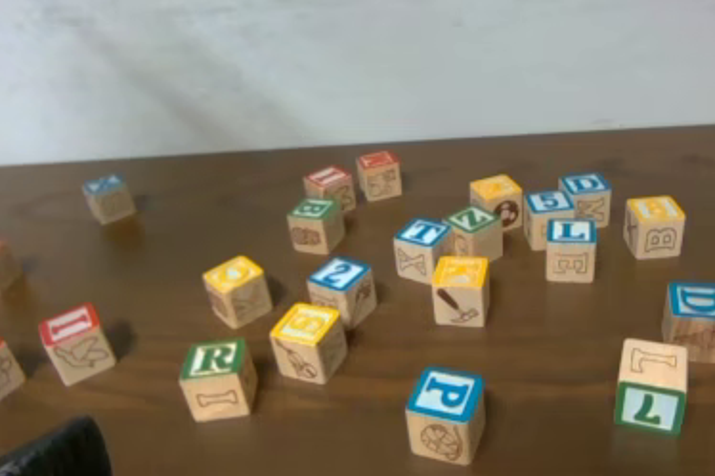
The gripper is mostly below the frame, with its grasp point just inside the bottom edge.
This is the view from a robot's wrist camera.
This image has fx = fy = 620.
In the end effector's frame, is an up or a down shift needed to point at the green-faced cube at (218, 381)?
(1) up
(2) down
(2)
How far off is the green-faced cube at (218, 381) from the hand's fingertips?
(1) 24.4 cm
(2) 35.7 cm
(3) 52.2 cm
(1)
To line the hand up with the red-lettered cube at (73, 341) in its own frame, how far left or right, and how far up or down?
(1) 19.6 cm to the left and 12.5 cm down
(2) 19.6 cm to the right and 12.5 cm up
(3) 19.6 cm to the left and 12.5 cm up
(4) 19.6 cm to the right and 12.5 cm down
(1)
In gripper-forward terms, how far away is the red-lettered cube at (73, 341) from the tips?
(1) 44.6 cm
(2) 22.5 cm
(2)
